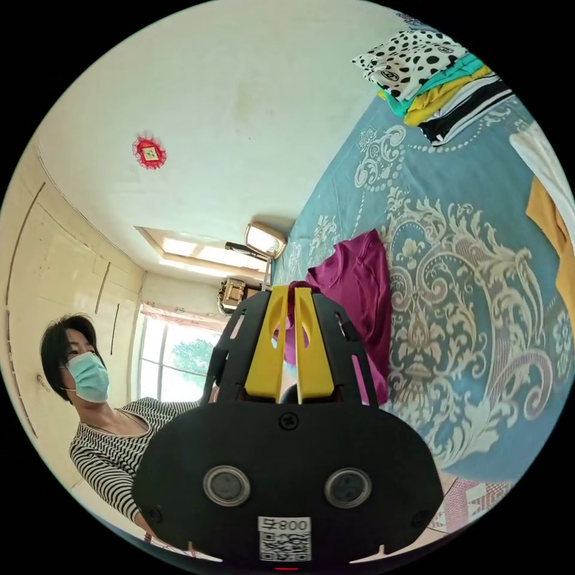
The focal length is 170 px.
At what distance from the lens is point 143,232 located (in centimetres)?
161.9

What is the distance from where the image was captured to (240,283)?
293.0 cm

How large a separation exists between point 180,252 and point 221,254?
79.7 centimetres

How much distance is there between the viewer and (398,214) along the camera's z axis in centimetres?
28.2

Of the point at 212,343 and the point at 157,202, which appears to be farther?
the point at 212,343

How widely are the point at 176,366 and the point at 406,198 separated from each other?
4599mm

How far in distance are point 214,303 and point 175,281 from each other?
1.082 m

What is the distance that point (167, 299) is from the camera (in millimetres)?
3182

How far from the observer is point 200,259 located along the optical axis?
2.511m

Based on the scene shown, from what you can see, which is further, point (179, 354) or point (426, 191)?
point (179, 354)

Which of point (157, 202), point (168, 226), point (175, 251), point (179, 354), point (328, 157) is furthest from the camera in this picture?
point (179, 354)

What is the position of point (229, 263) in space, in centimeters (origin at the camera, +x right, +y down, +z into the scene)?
(-95.2, -44.5, 254.1)

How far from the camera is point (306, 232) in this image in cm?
88.6

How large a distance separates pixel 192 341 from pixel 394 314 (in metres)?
4.128

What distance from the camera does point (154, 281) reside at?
10.312 ft

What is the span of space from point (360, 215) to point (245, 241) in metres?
1.277

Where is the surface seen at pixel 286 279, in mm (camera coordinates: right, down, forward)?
(-27, -85, 1194)

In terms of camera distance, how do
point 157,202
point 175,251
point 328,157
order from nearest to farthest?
point 328,157 → point 157,202 → point 175,251

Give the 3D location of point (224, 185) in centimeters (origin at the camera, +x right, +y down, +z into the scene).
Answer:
(-43.6, -70.1, 94.2)

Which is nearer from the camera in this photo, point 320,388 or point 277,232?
point 320,388

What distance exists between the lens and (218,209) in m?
1.193

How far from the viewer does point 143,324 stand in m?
3.129

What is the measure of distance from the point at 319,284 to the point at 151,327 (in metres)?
4.432
